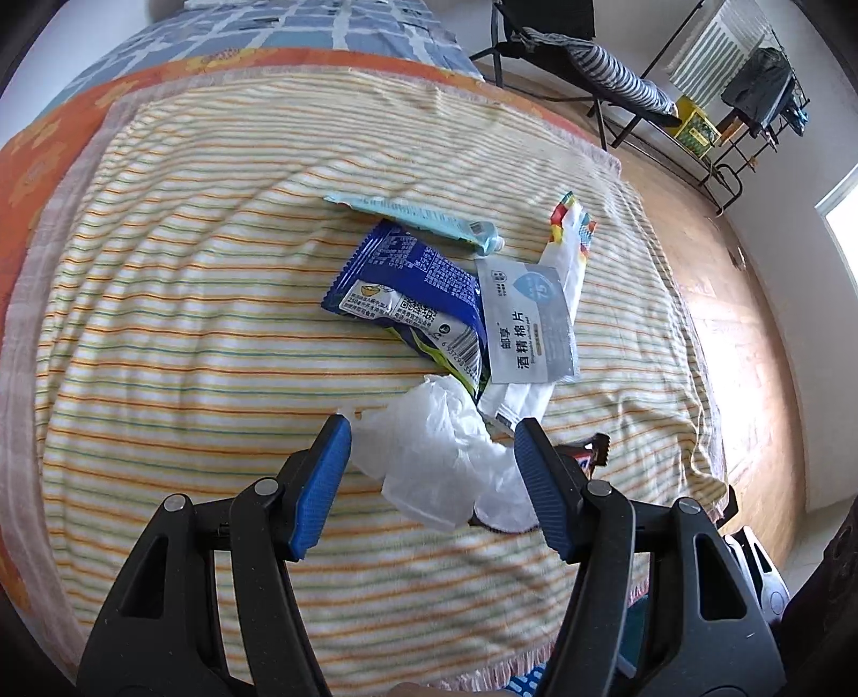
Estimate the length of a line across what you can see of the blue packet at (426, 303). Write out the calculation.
Real span ≈ 4.7 cm
Endpoints: (404, 341), (451, 262)
Span in the image = √((451 - 404)² + (341 - 262)²) = 92 px
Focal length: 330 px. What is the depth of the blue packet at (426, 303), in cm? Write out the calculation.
Distance = focal length × real span / span in the image = 330 × 4.7 / 92 = 16.9 cm
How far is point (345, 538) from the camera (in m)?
0.12
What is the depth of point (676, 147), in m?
1.64
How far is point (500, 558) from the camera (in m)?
0.14
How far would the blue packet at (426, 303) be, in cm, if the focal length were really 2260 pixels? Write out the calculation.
Distance = focal length × real span / span in the image = 2260 × 4.7 / 92 = 115.5 cm
